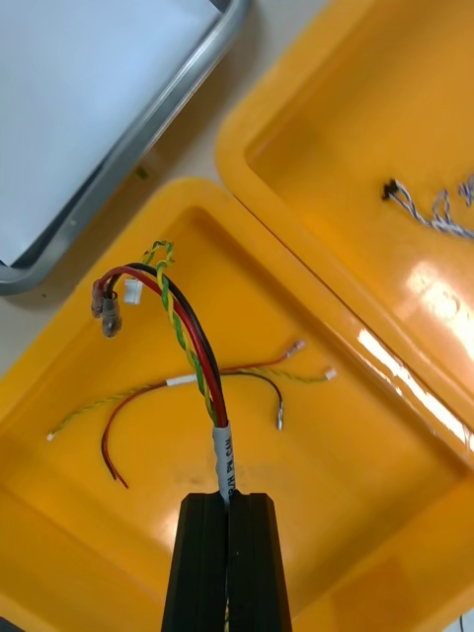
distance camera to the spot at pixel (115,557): 330 mm.
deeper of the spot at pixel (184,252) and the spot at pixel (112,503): The spot at pixel (112,503).
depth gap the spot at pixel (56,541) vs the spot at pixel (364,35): 72 mm.
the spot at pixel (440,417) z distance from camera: 234 mm.
